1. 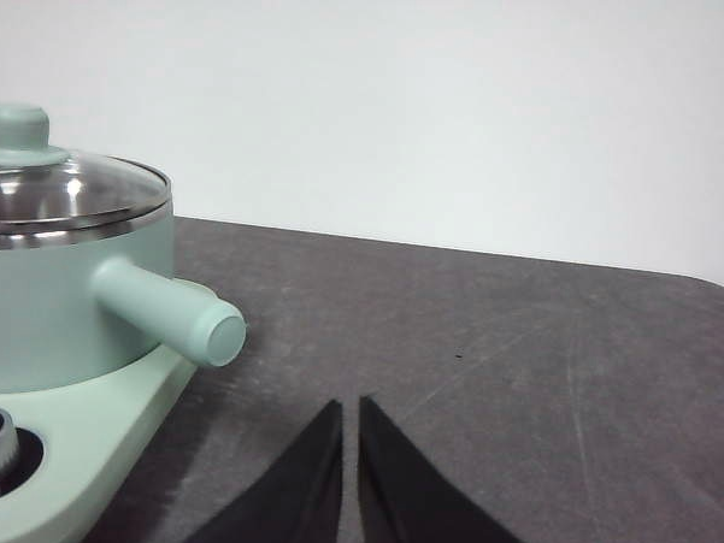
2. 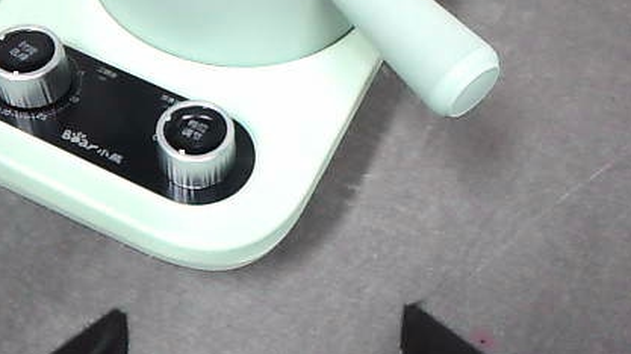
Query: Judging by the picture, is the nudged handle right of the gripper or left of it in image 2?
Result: Right
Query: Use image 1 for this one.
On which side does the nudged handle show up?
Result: Left
